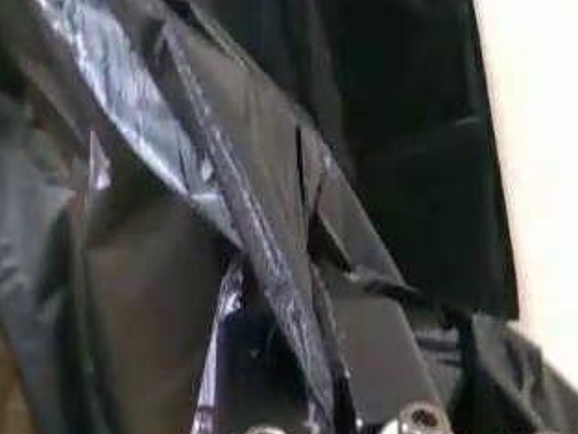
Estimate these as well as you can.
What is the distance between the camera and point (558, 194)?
42.2 centimetres
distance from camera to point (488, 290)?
41.8 centimetres
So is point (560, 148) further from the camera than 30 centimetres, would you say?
Yes
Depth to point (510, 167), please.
42.2 centimetres
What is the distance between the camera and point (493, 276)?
41.7 centimetres
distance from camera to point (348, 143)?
39.8 centimetres
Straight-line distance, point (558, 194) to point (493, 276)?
6.0 centimetres
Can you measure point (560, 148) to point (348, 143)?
14.0 centimetres
